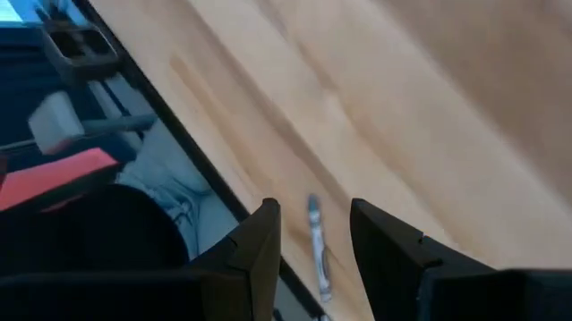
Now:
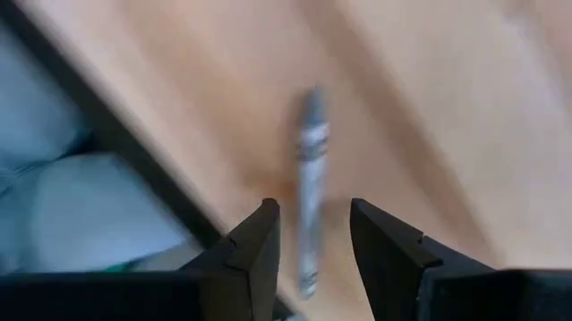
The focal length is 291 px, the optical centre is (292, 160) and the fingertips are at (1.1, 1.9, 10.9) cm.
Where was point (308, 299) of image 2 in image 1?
[328, 302]
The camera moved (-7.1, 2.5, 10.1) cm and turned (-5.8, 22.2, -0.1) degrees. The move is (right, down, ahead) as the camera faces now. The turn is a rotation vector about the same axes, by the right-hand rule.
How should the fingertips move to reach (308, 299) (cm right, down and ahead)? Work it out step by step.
In image 1: (328, 302)
Lens distortion: small
Corrected for the turn = (328, 302) rotated by (5.8, -22.2, 0.1) degrees = (214, 270)
Shift in x = 214 − 308 = -94 px
Pixels from centre = 214 − 292 = -78 px
Depth = (focal length × move right − pixels from centre × move ahead) / shift = (291 × (-7.1) − (-78) × 10.1) / (-94) = (-2066.1 − (-787.8)) / (-94) = -1278.3 / (-94) = 13.6 cm
Right of the camera = (x − centre x) × depth / focal length = (308 − 292) × 13.6 / 291 = 0.7 cm
Down from the camera = (y − centre y) × depth / focal length = (299 − 160) × 13.6 / 291 = 6.5 cm
From the fingertips = (right, down, depth) − fingertips = (0.7, 6.5, 13.6) − (1.1, 1.9, 10.9) = (-0.4, 4.6, 2.7) cm
Would the fingertips close on that exact spot? no
